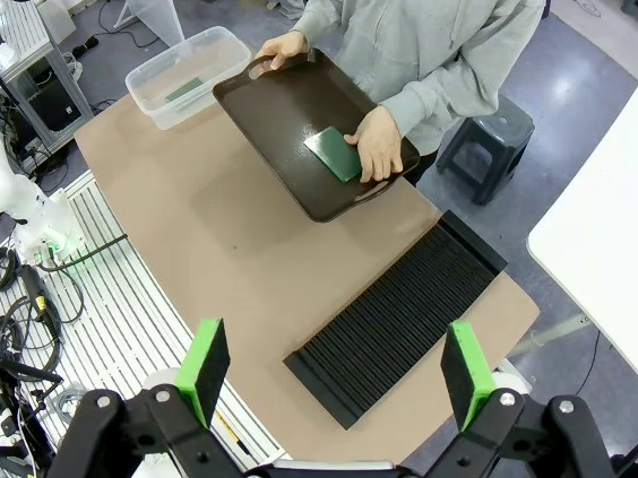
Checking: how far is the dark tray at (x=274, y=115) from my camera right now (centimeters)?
82.2 centimeters
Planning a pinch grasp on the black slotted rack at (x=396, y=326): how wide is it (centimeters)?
18.0 centimeters
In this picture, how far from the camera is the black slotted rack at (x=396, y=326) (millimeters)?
780 millimeters
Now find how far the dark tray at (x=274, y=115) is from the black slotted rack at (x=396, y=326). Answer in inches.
19.5 inches
